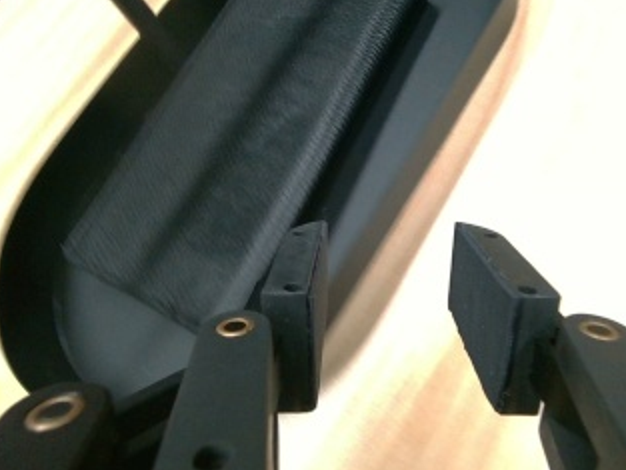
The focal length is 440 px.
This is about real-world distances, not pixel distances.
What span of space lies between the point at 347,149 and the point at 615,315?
12.0 centimetres

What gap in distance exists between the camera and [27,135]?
0.275m

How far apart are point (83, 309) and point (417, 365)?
0.153 metres

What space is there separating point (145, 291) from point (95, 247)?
4.6cm

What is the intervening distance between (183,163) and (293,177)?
0.209ft

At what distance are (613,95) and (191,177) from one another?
7.37 inches

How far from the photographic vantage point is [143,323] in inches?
7.66

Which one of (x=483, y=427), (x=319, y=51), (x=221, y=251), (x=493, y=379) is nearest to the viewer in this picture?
(x=493, y=379)

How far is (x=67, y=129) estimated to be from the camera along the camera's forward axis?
21.0cm

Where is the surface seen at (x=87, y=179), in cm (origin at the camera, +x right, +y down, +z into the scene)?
(-11.3, -2.8, 22.7)

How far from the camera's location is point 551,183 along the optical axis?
159 millimetres

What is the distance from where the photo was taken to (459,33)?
19.7 cm

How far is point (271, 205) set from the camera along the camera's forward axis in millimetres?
189

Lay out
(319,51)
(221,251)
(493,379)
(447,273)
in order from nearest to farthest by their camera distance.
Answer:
(493,379) < (447,273) < (221,251) < (319,51)

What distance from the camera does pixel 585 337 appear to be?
0.065 meters

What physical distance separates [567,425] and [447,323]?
0.087m

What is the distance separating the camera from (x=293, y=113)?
0.207 m

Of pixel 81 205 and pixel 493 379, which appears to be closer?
pixel 493 379

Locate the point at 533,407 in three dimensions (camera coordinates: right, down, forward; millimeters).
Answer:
(41, 32, 77)

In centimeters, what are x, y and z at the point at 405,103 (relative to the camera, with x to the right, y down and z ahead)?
(4.1, -5.9, 19.2)

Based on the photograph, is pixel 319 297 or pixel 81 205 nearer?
pixel 319 297

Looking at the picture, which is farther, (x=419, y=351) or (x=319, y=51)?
(x=319, y=51)

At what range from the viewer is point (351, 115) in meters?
0.193
